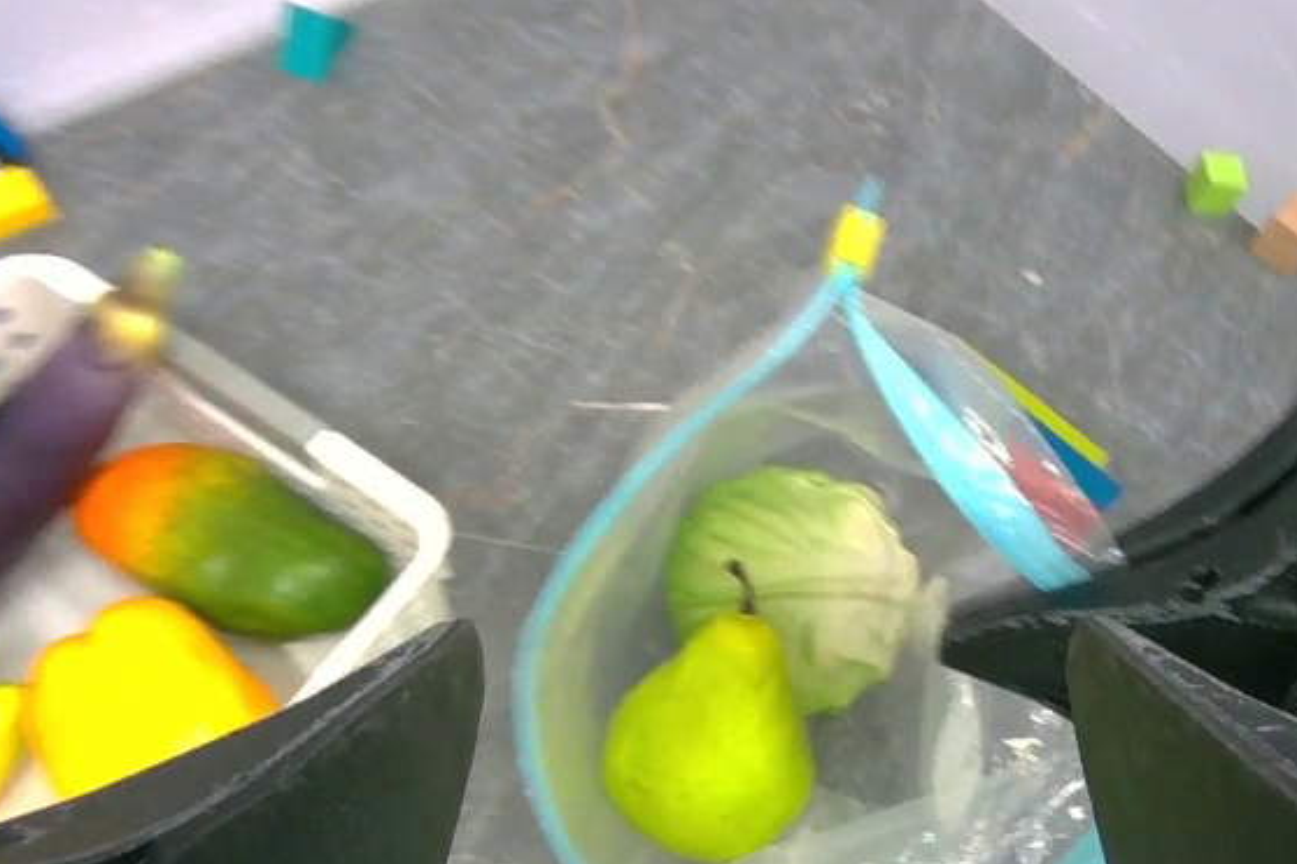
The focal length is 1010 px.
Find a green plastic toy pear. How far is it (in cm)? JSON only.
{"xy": [709, 755], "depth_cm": 32.5}
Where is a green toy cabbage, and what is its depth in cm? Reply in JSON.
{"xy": [783, 518], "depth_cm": 37.1}
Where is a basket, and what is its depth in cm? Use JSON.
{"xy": [1, 320], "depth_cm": 37.8}
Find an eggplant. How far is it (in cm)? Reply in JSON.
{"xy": [8, 480], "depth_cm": 35.4}
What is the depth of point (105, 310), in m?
0.345
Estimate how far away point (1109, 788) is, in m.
0.131
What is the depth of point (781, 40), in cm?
61.3
